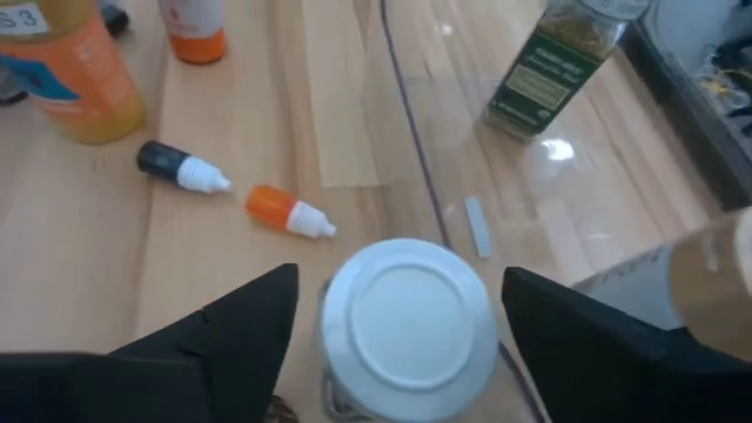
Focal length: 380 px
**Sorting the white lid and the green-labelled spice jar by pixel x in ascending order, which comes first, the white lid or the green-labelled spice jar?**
the white lid

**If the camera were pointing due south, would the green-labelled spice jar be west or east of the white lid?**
west

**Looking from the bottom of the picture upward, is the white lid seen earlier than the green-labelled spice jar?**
yes

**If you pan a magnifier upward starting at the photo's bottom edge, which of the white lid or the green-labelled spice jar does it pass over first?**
the white lid

